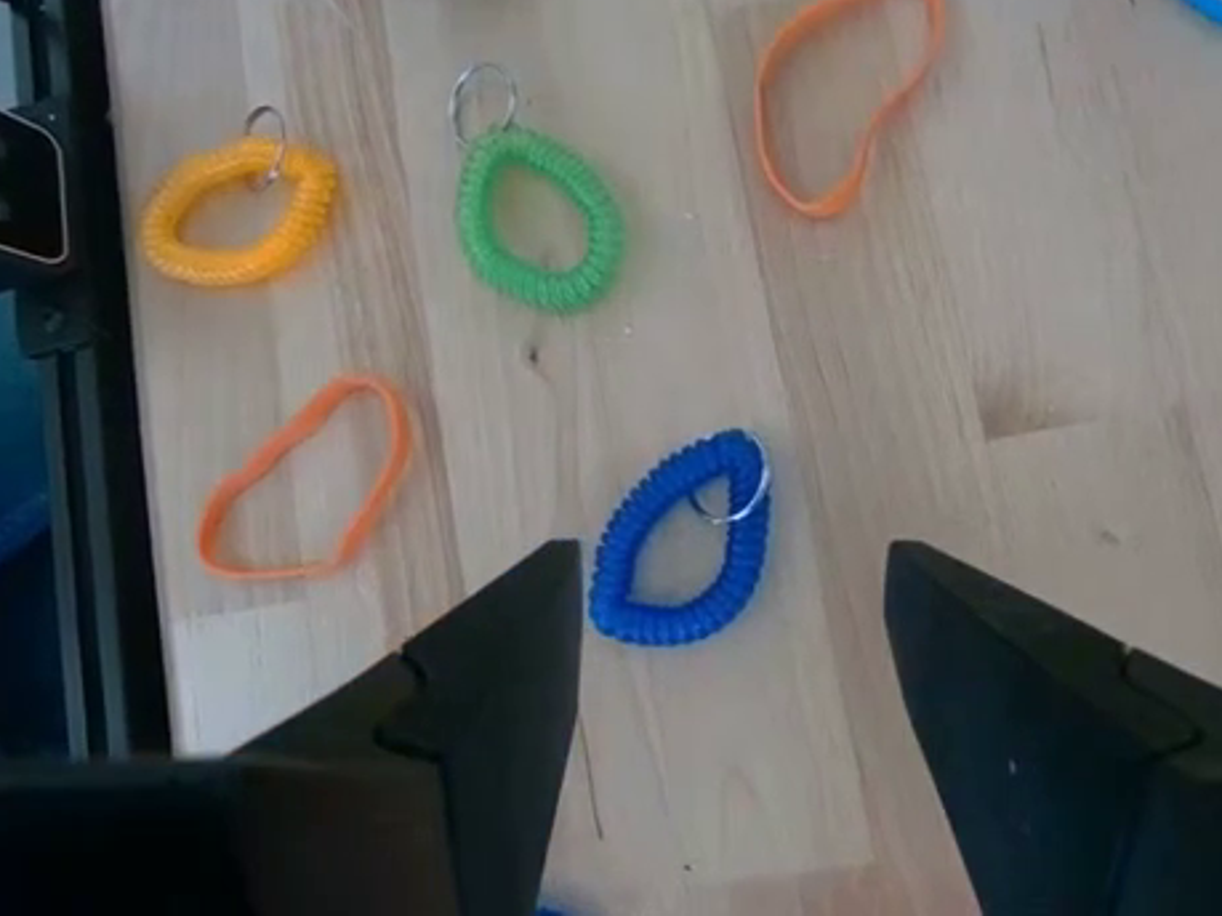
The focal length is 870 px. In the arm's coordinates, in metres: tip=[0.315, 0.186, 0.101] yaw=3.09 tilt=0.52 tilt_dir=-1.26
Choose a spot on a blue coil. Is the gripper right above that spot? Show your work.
Blue coil: pixel (725, 454)
Where the gripper would land: (796, 559)
Offset right in the picture ≈ -0.016 m
Offset up in the picture ≈ 0.026 m
Picture right, in the arm's axes = (cos(yaw), sin(yaw)) = (cos(3.09), sin(3.09)) = (-0.999, 0.052)
Picture up, in the arm's axes = (-sin(yaw), cos(yaw)) = (-0.052, -0.999)
Move = offset right × picture right + offset up × picture up = -0.016 × (-0.999, 0.052) + 0.026 × (-0.052, -0.999) = (0.015, -0.027) m
New position = tip + move = (0.315, 0.186) + (0.015, -0.027) = (0.330, 0.159) m
Distance to move = √(0.015² + (-0.027)²) = 0.031 m
Lined up (within 0.02 m)? 0.031 ≥ 0.02, so no
